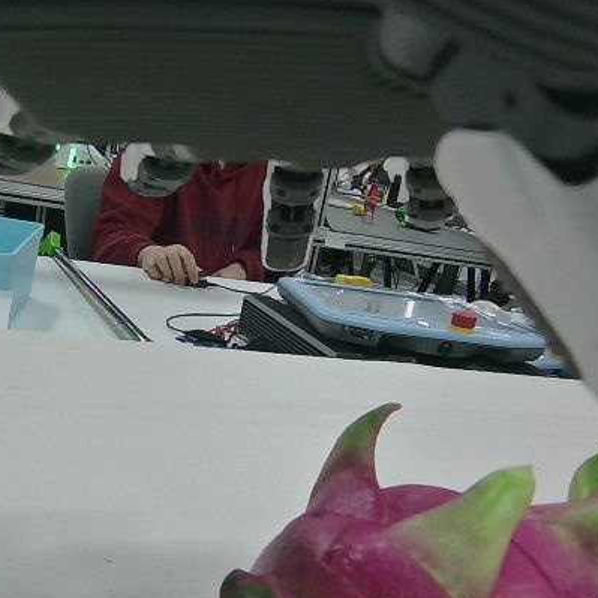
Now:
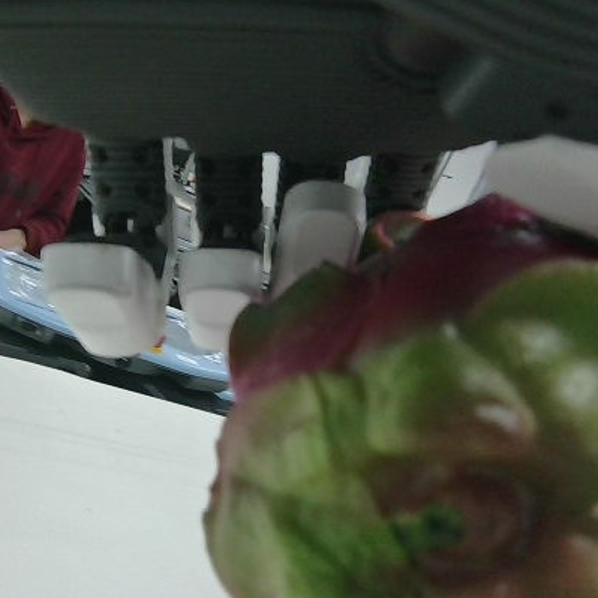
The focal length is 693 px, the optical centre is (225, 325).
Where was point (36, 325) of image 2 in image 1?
[364, 331]
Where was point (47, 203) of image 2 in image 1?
[252, 233]
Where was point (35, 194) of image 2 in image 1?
[243, 227]
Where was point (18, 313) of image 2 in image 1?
[345, 324]
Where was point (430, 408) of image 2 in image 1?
out of view
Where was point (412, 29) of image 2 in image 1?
on the gripper
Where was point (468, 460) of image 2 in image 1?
out of view
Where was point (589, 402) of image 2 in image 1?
out of view
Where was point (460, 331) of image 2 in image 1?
out of view
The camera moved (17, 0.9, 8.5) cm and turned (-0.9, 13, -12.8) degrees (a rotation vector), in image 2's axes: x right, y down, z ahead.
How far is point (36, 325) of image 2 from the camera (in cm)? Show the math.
Same point in image 1: (364, 331)
Lens distortion: small
With the camera's turn undone = (364, 331) rotated by (0.9, -13, 12.8) degrees = (203, 333)
Parallax in x = 203 − 36 = 167 px
Pixels from centre = 203 − 225 = -22 px
Depth = (focal length × move right − pixels from centre × move ahead) / parallax = (693 × 17 − (-22) × 8.5) / 167 = (11781 − (-187)) / 167 = 11968 / 167 = 71.7 cm
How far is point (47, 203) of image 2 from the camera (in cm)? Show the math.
Same point in image 1: (252, 233)
Lens distortion: small
With the camera's turn undone = (252, 233) rotated by (0.9, -13, 12.8) degrees = (116, 211)
Parallax in x = 116 − 47 = 69 px
Pixels from centre = 116 − 225 = -109 px
Depth = (focal length × move right − pixels from centre × move ahead) / parallax = (693 × 17 − (-109) × 8.5) / 69 = (11781 − (-926.5)) / 69 = 12707.5 / 69 = 184.2 cm
